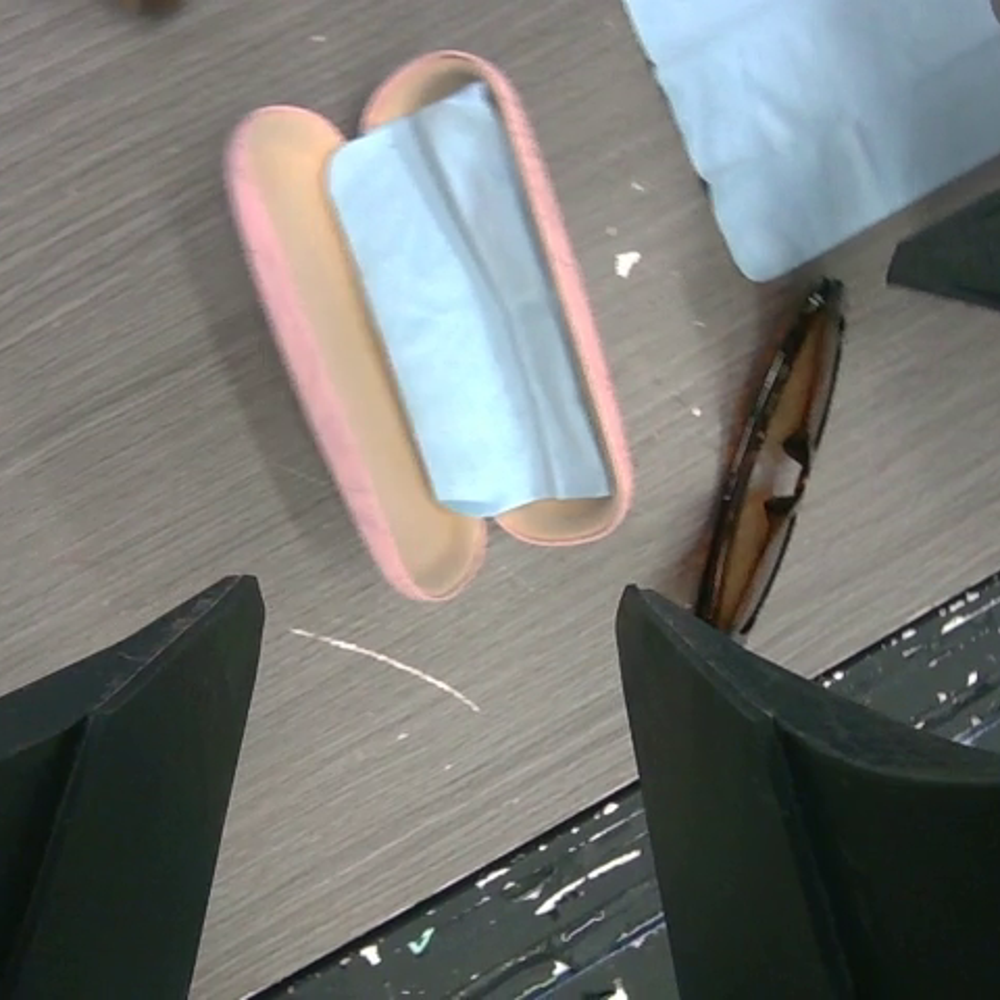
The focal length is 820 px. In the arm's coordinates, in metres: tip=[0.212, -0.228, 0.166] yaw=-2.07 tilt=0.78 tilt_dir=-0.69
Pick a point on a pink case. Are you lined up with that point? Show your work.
Pink case: pixel (428, 546)
Spot straight below the gripper: (378, 519)
Error right in the image ≈ 0.018 m
Error up in the image ≈ -0.013 m
Image right, in the arm's axes = (cos(yaw), sin(yaw)) = (cos(-2.07), sin(-2.07)) = (-0.479, -0.878)
Image up, in the arm's axes = (-sin(yaw), cos(yaw)) = (0.878, -0.479)
Move = error right · image right + error up · image up = 0.018 · (-0.479, -0.878) + (-0.013) · (0.878, -0.479) = (-0.020, -0.010) m
Goal = tip + move = (0.212, -0.228) + (-0.020, -0.010) = (0.192, -0.238) m
Length of the move = √((-0.020)² + (-0.010)²) = 0.022 m
Lined up (within 0.02 m)? 0.022 ≥ 0.02, so no
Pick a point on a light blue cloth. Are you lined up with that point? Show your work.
Light blue cloth: pixel (428, 188)
Spot straight below the gripper: (378, 519)
Error right in the image ≈ 0.020 m
Error up in the image ≈ 0.105 m
Image right, in the arm's axes = (cos(yaw), sin(yaw)) = (cos(-2.07), sin(-2.07)) = (-0.479, -0.878)
Image up, in the arm's axes = (-sin(yaw), cos(yaw)) = (0.878, -0.479)
Move = error right · image right + error up · image up = 0.020 · (-0.479, -0.878) + 0.105 · (0.878, -0.479) = (0.083, -0.068) m
Goal = tip + move = (0.212, -0.228) + (0.083, -0.068) = (0.295, -0.296) m
Length of the move = √(0.083² + (-0.068)²) = 0.107 m
Lined up (within 0.02 m)? 0.107 ≥ 0.02, so no
